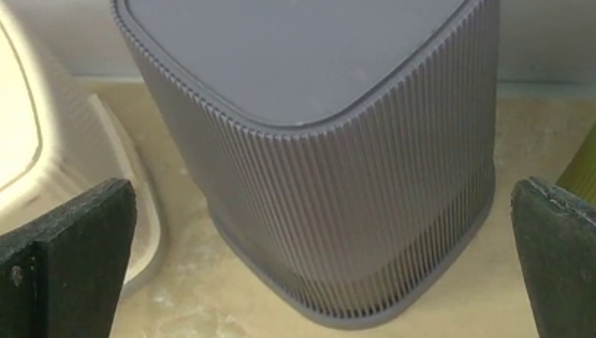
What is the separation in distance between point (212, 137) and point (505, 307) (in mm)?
328

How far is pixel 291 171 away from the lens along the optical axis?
346 millimetres

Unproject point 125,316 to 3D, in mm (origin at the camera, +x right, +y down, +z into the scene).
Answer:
(-160, 136, 609)

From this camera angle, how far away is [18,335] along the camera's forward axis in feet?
0.32

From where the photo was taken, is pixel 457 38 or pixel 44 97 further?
pixel 44 97

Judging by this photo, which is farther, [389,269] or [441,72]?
[389,269]

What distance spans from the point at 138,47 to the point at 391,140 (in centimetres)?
15.3

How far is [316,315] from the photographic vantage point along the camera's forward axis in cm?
56.3

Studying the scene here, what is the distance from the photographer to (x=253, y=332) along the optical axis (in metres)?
0.58

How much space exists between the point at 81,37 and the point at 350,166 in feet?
1.54

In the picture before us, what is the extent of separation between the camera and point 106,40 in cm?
70.1

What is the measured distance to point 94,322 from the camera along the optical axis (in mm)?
128

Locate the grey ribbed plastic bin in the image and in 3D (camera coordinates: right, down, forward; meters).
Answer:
(311,55), at (0.008, -0.062, 0.339)

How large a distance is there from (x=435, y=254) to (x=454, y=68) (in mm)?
229

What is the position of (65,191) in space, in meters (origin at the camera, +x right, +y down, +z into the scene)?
(-0.173, 0.016, 0.482)

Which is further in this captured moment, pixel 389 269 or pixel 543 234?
pixel 389 269

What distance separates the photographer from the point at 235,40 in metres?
0.35

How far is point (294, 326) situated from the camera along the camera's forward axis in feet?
1.89
